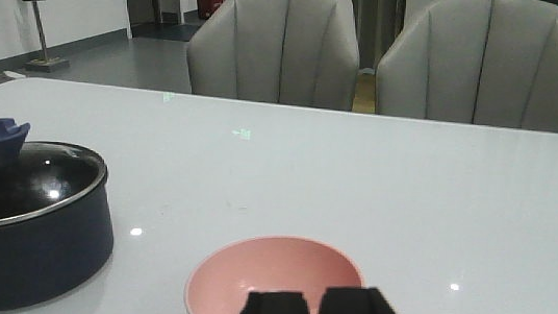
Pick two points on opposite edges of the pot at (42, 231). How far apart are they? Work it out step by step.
Physical size ≈ 15.6 cm
Opposite edges: (42, 142), (42, 300)
Size in the image = 300 - 142 = 158 px
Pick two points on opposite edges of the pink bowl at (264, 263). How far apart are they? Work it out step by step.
Physical size ≈ 13.5 cm
Opposite edges: (188, 311), (349, 259)
Size in the image = sqrt((349 - 188)^2 + (311 - 259)^2) = 169 px
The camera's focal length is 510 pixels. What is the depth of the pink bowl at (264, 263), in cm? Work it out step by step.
Depth = focal length * physical size / size in the image = 510 * 13.5 / 169 = 40.7 cm
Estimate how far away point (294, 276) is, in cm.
43.9
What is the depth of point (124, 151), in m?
0.762
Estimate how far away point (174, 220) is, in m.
0.585
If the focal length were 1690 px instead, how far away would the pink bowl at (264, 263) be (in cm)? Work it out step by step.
Depth = focal length * physical size / size in the image = 1690 * 13.5 / 169 = 135.0 cm
